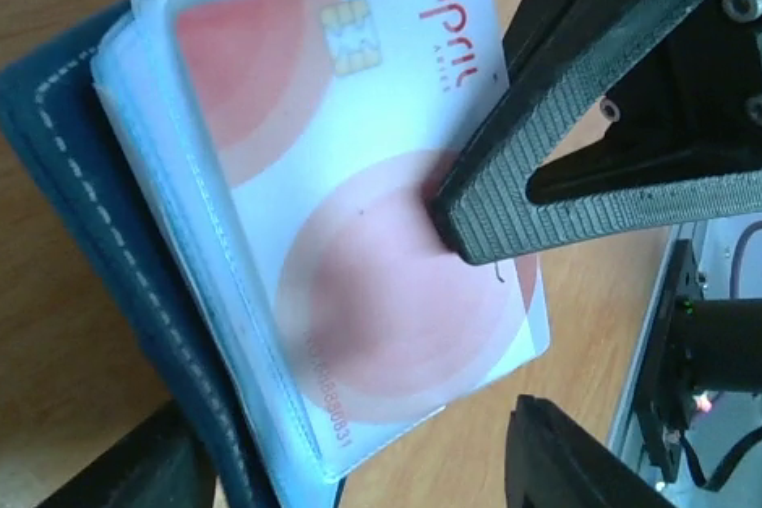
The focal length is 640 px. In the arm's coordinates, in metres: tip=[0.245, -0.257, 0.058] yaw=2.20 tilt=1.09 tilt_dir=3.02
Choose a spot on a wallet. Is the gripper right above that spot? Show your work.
Wallet: at (46, 106)
Spot straight below the gripper: (320, 429)
Error right in the picture ≈ -0.050 m
Error up in the picture ≈ 0.036 m
Picture right, in the arm's axes = (cos(yaw), sin(yaw)) = (cos(2.20), sin(2.20)) = (-0.589, 0.808)
Picture up, in the arm's axes = (-sin(yaw), cos(yaw)) = (-0.808, -0.589)
Move = error right * picture right + error up * picture up = -0.050 * (-0.589, 0.808) + 0.036 * (-0.808, -0.589) = (0.000, -0.062) m
Goal = tip + move = (0.245, -0.257) + (0.000, -0.062) = (0.245, -0.319) m
Distance to move = sqrt(0.000^2 + (-0.062)^2) = 0.062 m
Lined up (within 0.02 m)? 0.062 >= 0.02, so no
